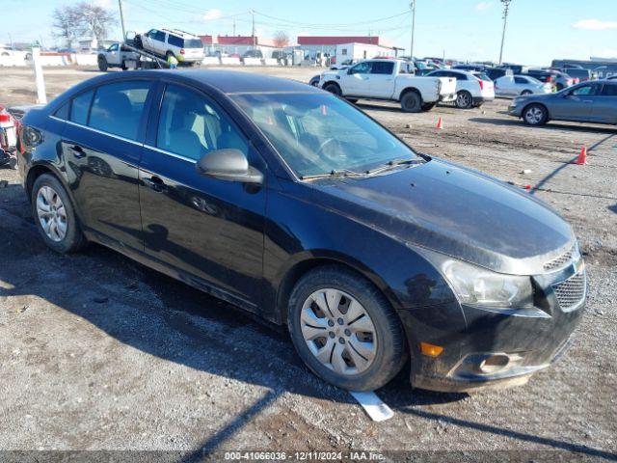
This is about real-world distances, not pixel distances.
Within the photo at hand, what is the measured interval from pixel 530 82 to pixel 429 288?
26981mm

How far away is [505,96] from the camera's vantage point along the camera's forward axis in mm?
27031

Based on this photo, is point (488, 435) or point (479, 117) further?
point (479, 117)

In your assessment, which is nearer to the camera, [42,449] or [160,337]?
[42,449]

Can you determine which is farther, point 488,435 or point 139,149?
point 139,149

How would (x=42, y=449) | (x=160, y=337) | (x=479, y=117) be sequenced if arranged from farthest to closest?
(x=479, y=117) > (x=160, y=337) > (x=42, y=449)

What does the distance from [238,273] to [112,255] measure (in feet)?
6.76

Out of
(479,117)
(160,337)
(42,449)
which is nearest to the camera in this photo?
(42,449)

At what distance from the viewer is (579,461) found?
2500 millimetres

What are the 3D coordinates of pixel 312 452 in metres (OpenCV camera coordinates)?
(0.02, 1.10, 2.50)

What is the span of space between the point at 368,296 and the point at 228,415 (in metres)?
1.00

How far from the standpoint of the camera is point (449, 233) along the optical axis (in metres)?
2.68

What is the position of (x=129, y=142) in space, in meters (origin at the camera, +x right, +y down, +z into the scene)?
(-1.36, -0.68, 3.81)

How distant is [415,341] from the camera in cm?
262

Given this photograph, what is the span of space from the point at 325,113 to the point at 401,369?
6.66 ft

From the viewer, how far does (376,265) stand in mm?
2629

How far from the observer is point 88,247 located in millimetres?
4766

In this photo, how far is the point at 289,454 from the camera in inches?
98.0

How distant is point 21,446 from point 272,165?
1994mm

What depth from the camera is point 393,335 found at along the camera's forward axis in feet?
8.77

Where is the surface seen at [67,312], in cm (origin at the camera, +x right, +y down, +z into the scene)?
(-181, 60, 376)

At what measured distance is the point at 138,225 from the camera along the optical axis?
149 inches

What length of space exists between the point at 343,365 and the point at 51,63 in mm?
47490
